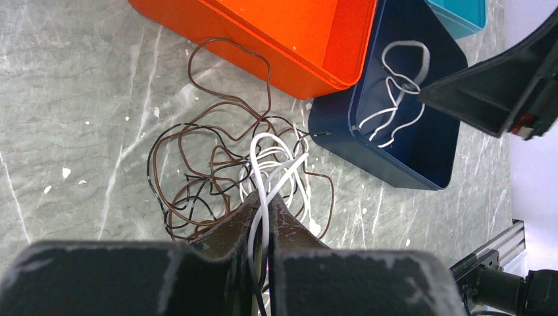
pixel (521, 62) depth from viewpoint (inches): 8.1
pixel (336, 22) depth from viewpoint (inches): 11.5
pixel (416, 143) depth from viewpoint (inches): 15.2
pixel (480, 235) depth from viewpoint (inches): 20.9
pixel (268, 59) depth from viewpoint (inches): 8.5
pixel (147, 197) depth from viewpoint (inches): 7.8
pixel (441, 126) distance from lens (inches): 14.3
